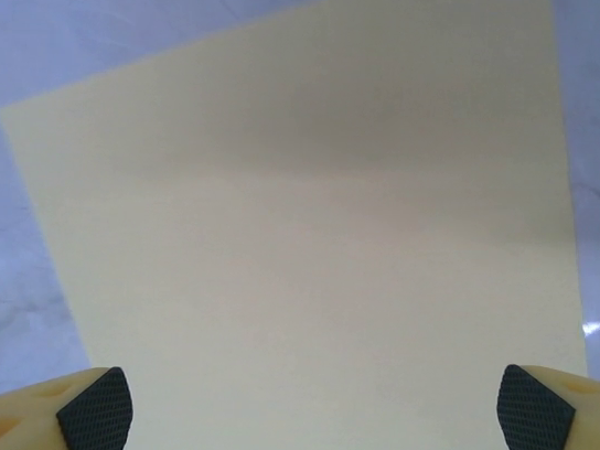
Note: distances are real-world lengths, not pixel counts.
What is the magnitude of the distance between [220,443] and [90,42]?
0.167 meters

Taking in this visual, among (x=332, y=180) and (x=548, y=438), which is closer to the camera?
(x=548, y=438)

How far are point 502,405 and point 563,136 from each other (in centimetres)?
7.3

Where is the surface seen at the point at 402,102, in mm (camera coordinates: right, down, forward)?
(30, -36, 126)

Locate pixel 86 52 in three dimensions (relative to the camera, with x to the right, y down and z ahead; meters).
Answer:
(-0.076, -0.061, 0.154)

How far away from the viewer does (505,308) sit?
132 millimetres

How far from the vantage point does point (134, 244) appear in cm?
17.1

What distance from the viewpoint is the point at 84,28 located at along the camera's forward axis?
0.152 meters

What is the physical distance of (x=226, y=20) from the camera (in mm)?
135

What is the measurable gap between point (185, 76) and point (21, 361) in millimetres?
167

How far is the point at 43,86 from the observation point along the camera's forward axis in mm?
164

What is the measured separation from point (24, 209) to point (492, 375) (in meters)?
0.193

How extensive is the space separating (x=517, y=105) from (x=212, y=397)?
0.510ft

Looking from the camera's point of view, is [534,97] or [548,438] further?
[534,97]

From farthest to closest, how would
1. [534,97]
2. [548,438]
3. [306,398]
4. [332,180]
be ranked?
[306,398]
[332,180]
[534,97]
[548,438]

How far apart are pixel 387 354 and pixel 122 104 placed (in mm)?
129

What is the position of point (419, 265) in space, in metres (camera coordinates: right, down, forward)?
(0.038, 0.013, 0.137)

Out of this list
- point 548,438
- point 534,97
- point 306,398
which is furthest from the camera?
point 306,398

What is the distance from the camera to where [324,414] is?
0.541 feet

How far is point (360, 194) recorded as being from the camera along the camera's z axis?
13.7 cm

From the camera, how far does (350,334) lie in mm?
152

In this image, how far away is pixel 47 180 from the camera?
0.176 meters

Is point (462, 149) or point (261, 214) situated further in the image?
point (261, 214)
